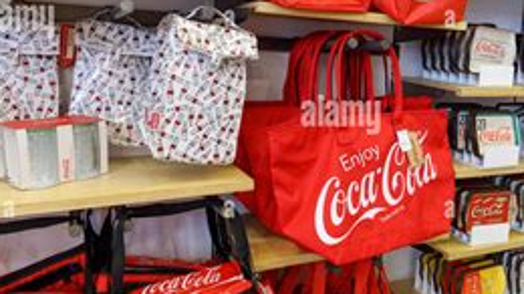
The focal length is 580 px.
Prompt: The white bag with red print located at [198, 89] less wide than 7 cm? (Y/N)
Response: N

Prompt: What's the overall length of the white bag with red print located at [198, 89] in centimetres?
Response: 29.2

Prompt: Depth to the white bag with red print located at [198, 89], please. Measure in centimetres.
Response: 110.2

